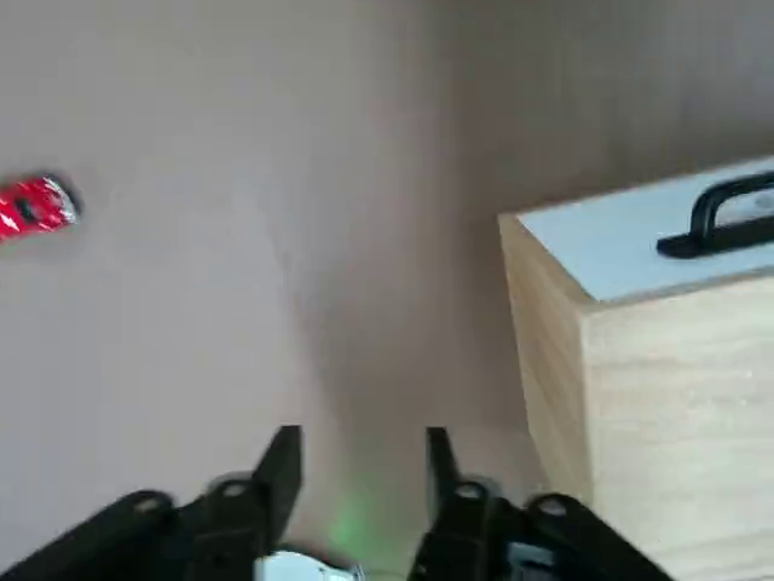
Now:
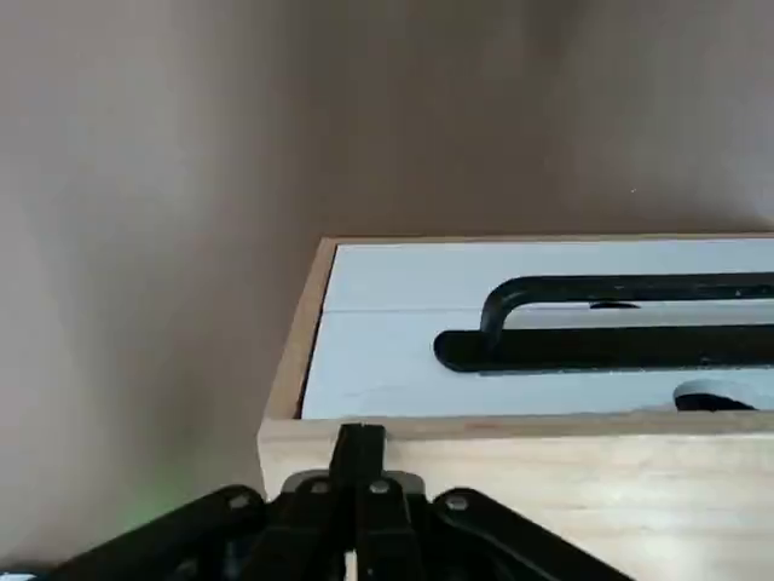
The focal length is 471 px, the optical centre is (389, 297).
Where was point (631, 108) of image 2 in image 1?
[749, 50]
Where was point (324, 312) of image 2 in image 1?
[553, 251]
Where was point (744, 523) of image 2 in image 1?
out of view
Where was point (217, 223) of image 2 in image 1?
[415, 219]
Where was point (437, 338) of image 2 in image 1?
[657, 243]
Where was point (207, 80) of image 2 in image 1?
[403, 108]
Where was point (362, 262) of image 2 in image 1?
[547, 221]
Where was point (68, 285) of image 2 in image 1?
[301, 292]
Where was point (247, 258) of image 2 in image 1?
[440, 243]
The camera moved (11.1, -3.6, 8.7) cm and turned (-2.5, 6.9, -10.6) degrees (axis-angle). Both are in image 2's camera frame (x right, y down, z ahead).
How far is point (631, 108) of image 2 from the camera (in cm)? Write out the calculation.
Same point in image 1: (749, 50)
Lens distortion: small
Corrected for the turn = (749, 50) rotated by (2.5, -6.9, 10.6) degrees = (710, 107)
Shift in x = 710 - 631 = 79 px
Pixels from centre = 710 - 389 = 321 px
Depth = (focal length * move right - pixels from centre * move ahead) / shift = (471 * 11.1 - 321 * 8.7) / 79 = (5228.1 - 2792.7) / 79 = 2435.4 / 79 = 30.8 cm
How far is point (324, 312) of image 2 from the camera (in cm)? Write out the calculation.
Same point in image 1: (553, 251)
Lens distortion: small
Corrected for the turn = (553, 251) rotated by (2.5, -6.9, 10.6) degrees = (500, 257)
Shift in x = 500 - 324 = 176 px
Pixels from centre = 500 - 389 = 111 px
Depth = (focal length * move right - pixels from centre * move ahead) / shift = (471 * 11.1 - 111 * 8.7) / 176 = (5228.1 - 965.7) / 176 = 4262.4 / 176 = 24.2 cm
